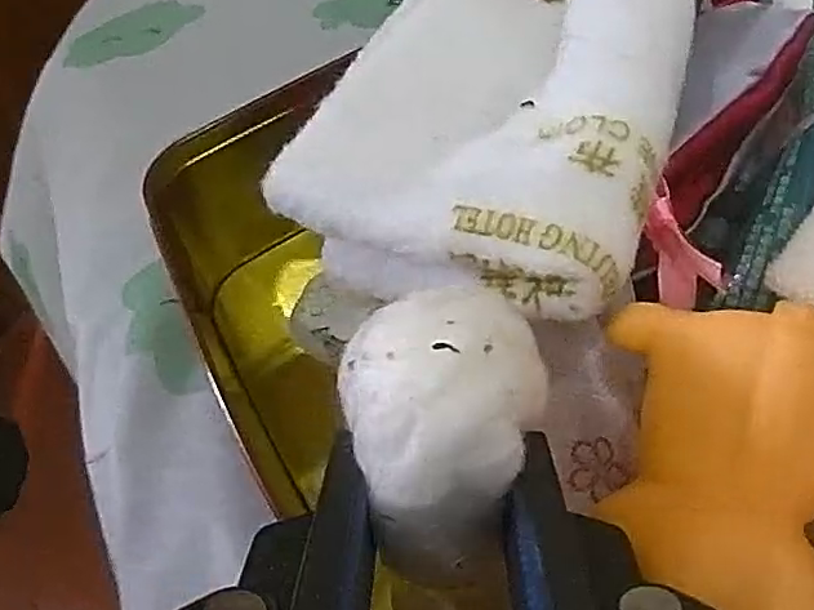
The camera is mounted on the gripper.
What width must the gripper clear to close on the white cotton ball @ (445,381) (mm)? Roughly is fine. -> 27
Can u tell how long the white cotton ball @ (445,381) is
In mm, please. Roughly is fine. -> 40
